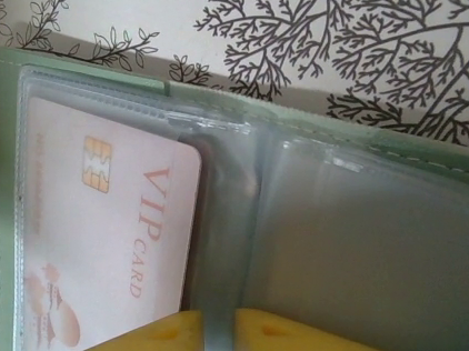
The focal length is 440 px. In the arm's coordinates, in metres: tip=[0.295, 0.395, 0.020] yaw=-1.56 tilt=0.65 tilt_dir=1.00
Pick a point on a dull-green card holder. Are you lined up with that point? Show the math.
Dull-green card holder: pixel (418, 248)
Where the gripper would land, going straight down: (232, 320)
Error right in the image: about 0.038 m
Error up in the image: about 0.023 m
Image right, in the arm's axes = (cos(yaw), sin(yaw)) = (cos(-1.56), sin(-1.56)) = (0.011, -1.000)
Image up, in the arm's axes = (-sin(yaw), cos(yaw)) = (1.000, 0.011)
Move = error right * image right + error up * image up = 0.038 * (0.011, -1.000) + 0.023 * (1.000, 0.011) = (0.023, -0.038) m
Target = tip + move = (0.295, 0.395) + (0.023, -0.038) = (0.318, 0.357) m
Distance to move = sqrt(0.023^2 + (-0.038)^2) = 0.044 m
Lined up (within 0.02 m)? 0.044 >= 0.02, so no
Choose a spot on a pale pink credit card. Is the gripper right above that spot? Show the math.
Pale pink credit card: pixel (112, 187)
Where the gripper would land, going straight down: (232, 320)
Error right in the image: about -0.030 m
Error up in the image: about 0.029 m
Image right, in the arm's axes = (cos(yaw), sin(yaw)) = (cos(-1.56), sin(-1.56)) = (0.011, -1.000)
Image up, in the arm's axes = (-sin(yaw), cos(yaw)) = (1.000, 0.011)
Move = error right * image right + error up * image up = -0.030 * (0.011, -1.000) + 0.029 * (1.000, 0.011) = (0.029, 0.030) m
Target = tip + move = (0.295, 0.395) + (0.029, 0.030) = (0.324, 0.425) m
Distance to move = sqrt(0.029^2 + 0.030^2) = 0.042 m
Lined up (within 0.02 m)? 0.042 >= 0.02, so no
